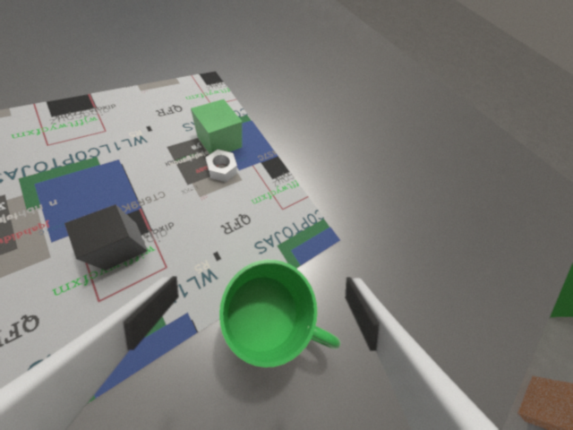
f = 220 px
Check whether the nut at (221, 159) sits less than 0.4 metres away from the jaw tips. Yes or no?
yes
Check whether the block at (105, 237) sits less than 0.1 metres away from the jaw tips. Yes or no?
no
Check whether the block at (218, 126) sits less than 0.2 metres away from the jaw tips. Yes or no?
no
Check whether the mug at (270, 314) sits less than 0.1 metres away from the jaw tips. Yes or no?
no
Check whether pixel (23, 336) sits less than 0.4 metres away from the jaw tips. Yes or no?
yes
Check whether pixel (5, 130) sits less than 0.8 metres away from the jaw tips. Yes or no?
yes
